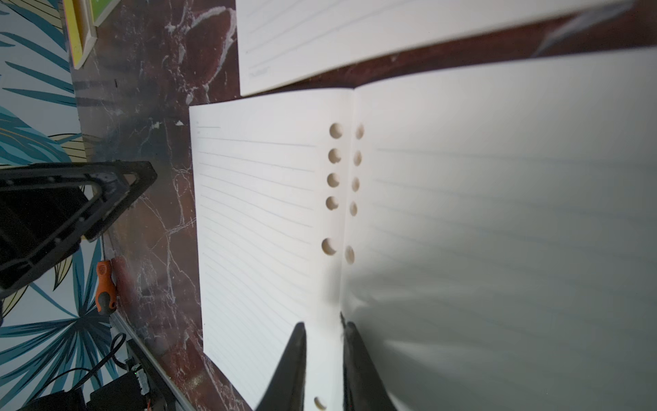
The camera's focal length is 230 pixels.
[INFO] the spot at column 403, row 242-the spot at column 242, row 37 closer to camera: the spot at column 403, row 242
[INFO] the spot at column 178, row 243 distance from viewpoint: 23.3 centimeters
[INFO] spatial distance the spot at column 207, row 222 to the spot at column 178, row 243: 7.5 centimeters
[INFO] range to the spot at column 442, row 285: 8.1 centimeters
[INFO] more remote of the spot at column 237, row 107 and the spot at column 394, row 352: the spot at column 237, row 107
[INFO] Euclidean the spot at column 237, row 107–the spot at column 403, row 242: 11.9 centimeters
